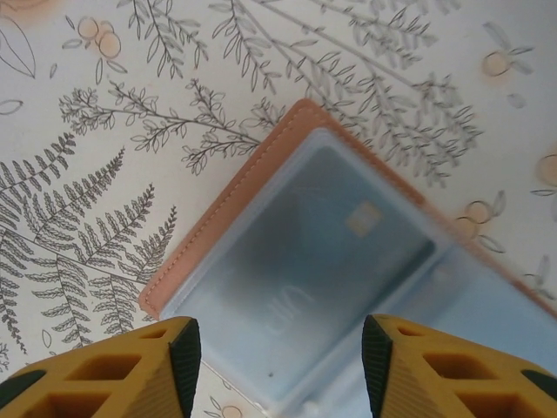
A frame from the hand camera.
Sideways, where's the card holder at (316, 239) compared to the fingertips? 0.013 m right
Does the TCP fall short of the card holder after 0.09 m along its heading? Reply YES or NO. NO
